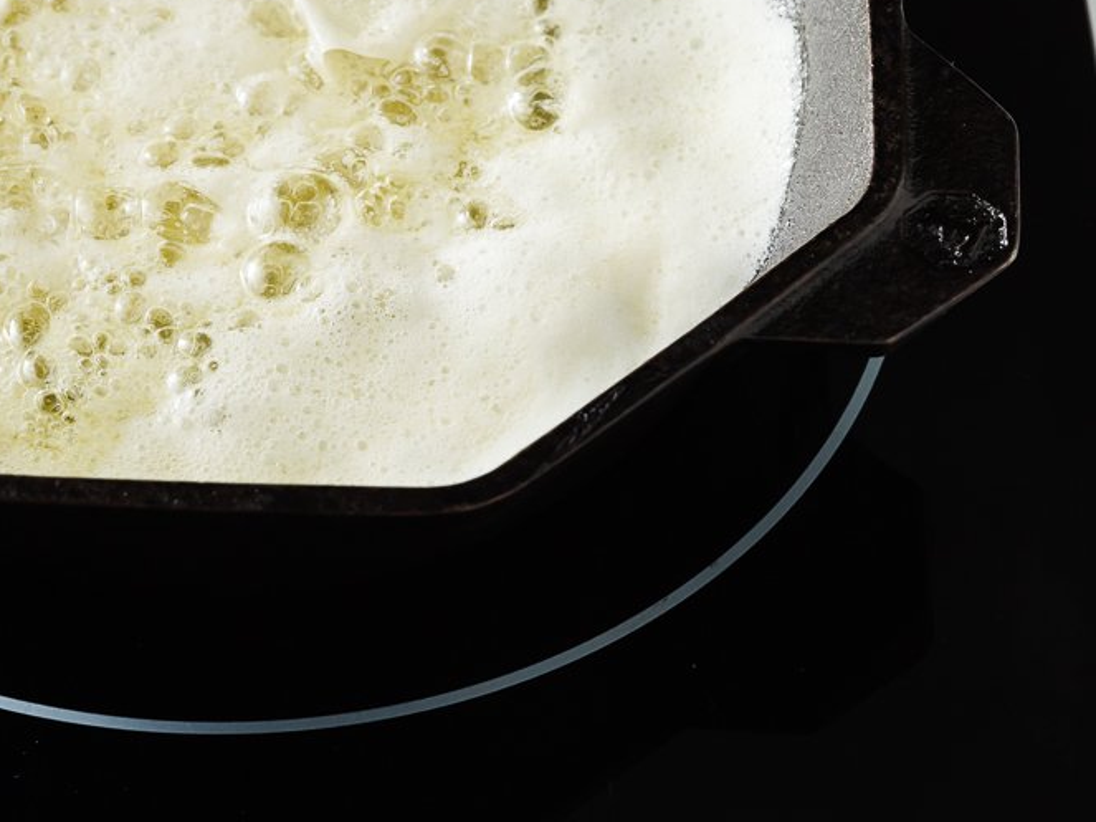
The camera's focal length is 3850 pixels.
Q1. Given 100 centimetres, is the skillet handle at <923, 220> nearer the camera than that? True or false?
A1. True

Q2. i need the depth for the melted butter
Tell me briefly.
A2. The melted butter sits 59.7 centimetres from the camera.

Q3. Estimate, in the real 3D scene, the distance from the skillet handle at <923, 220> to point <409, 791>. Tell me briefly.
A3. The straight-line distance between the skillet handle at <923, 220> and point <409, 791> is 10.9 centimetres.

